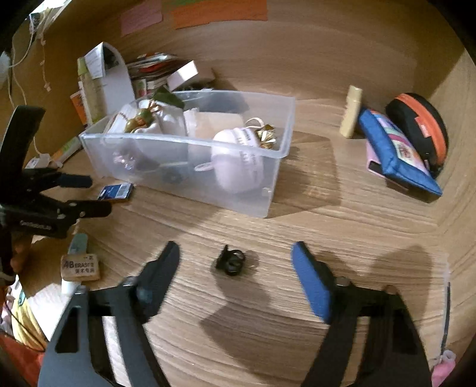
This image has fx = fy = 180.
The small black clip less wide than 0.05 m?
Yes
At what distance from the camera does the cream tube appear? No need to be exact.
0.25 m
need distance the cream tube at (351, 112) to the barcode at (116, 191)
No need to be exact.
0.38 m
As seen in the photo, which lies farther from the camera: the barcode or the small black clip?
The barcode
